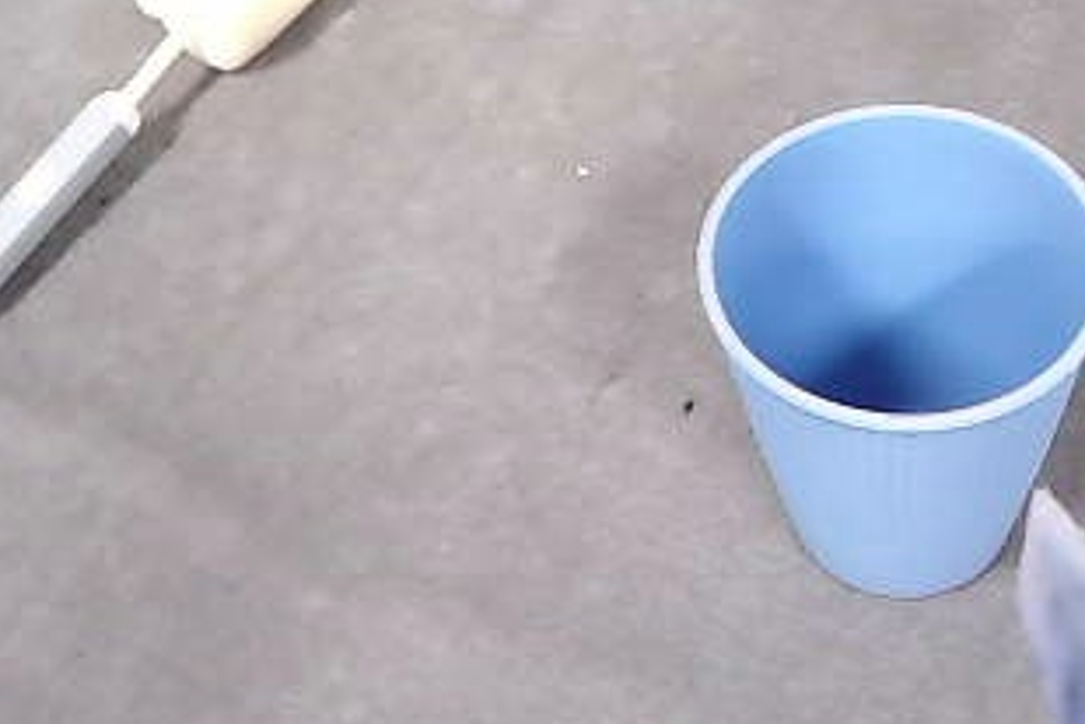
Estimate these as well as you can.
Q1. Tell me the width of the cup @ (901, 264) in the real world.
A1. I'd estimate 0.078 meters.

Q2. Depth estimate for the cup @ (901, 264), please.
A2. It's about 0.375 meters away.

